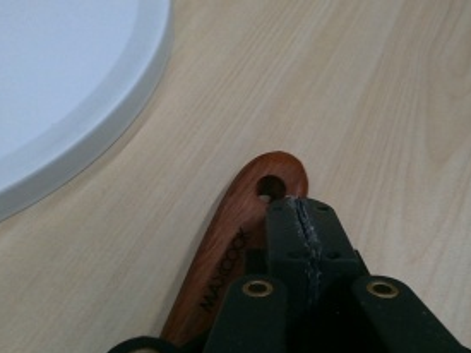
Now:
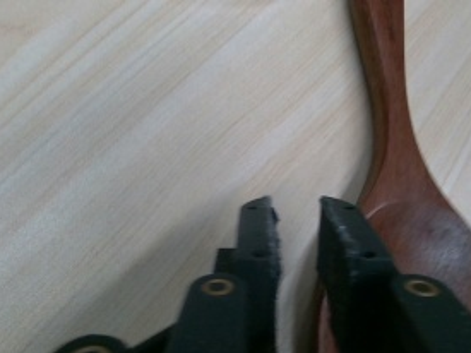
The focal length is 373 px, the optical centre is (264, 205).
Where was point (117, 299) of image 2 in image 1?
out of view
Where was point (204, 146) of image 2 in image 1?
out of view
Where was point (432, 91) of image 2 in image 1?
hidden
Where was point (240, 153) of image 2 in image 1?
out of view
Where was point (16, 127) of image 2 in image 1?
out of view
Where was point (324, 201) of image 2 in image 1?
on the gripper
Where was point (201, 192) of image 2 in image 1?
out of view
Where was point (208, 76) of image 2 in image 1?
out of view
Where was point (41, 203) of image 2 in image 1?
out of view
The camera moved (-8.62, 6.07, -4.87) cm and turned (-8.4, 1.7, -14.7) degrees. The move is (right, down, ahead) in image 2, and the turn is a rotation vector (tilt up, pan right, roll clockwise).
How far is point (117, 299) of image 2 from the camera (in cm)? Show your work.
In image 1: out of view, so can't triangulate
Estimated depth ≈ 11.9 cm
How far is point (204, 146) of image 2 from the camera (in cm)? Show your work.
In image 1: out of view, so can't triangulate
Estimated depth ≈ 13.7 cm
